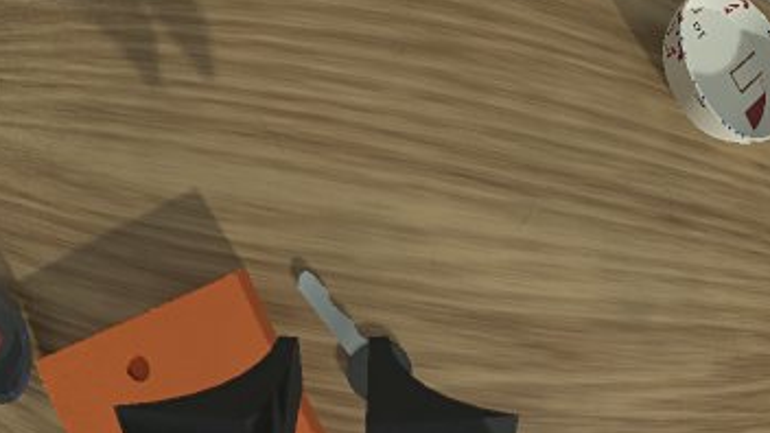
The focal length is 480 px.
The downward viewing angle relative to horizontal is 86°.
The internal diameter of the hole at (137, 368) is 1 cm.
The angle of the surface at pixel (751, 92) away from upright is 90°.
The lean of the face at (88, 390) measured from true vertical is 90°.
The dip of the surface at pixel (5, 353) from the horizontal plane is 0°.
